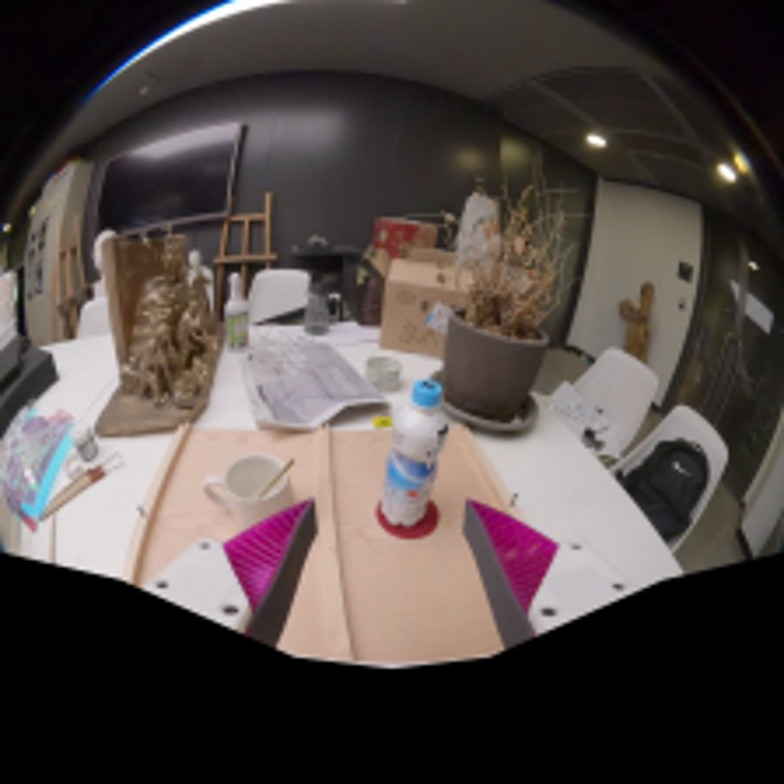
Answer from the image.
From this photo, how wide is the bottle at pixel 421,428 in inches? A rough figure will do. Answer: 2
